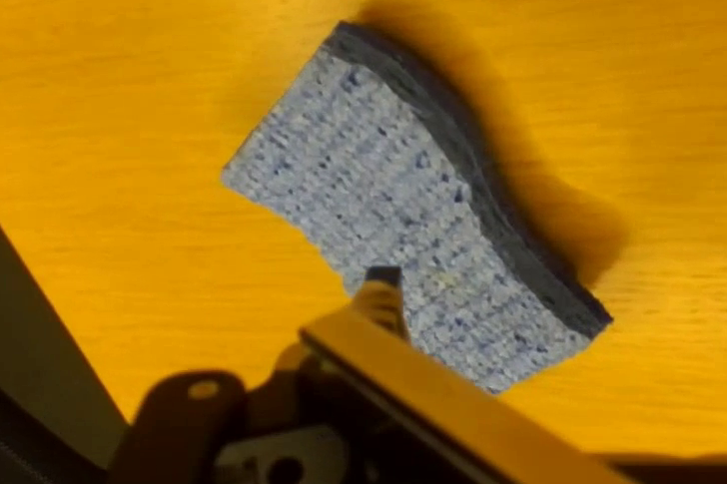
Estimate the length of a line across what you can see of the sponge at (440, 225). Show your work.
Actual size ~ 10.5 cm
Edges: (287, 90), (581, 349)
Size in the image = sqrt((581 - 287)**2 + (349 - 90)**2) = 392 px
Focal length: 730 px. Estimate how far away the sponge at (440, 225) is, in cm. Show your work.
Depth = focal length * actual size / size in the image = 730 * 10.5 / 392 = 19.6 cm
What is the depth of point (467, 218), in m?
0.198
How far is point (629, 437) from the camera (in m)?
0.251
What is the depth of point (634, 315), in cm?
22.5
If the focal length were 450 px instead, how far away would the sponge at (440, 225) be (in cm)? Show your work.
Depth = focal length * actual size / size in the image = 450 * 10.5 / 392 = 12.1 cm
